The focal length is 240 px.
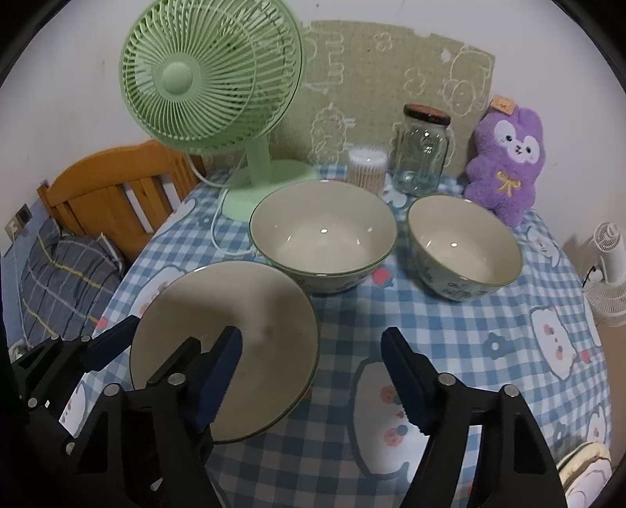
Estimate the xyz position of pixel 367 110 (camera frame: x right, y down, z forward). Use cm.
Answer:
(9.5, -26.7, 33.6)

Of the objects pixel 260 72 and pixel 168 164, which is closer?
pixel 260 72

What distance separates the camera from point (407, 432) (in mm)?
142

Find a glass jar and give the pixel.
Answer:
(423, 152)

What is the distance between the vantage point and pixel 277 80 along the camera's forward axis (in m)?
0.165

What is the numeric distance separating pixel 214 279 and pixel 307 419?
0.127 meters

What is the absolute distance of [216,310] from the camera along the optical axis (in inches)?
6.76

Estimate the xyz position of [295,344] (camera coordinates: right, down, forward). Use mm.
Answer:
(-10, 47, 144)

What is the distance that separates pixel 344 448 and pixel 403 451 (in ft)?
0.148

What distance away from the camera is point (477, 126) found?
0.289m

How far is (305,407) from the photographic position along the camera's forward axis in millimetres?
163

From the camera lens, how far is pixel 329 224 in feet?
0.803

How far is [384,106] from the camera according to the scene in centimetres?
32.3

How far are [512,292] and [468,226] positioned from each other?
0.340ft

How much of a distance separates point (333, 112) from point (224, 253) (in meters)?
0.296

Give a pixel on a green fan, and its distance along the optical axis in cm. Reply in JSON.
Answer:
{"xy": [207, 82], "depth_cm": 14.8}

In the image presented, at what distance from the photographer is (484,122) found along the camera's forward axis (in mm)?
268

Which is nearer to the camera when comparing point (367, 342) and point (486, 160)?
point (367, 342)

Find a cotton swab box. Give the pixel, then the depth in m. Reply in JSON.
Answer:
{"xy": [368, 166], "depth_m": 0.286}

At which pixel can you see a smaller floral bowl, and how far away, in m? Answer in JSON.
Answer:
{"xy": [466, 242], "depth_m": 0.226}

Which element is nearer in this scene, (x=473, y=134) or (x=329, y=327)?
(x=329, y=327)

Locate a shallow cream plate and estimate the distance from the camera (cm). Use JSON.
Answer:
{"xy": [204, 309], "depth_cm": 16.8}

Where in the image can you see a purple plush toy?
[505, 156]
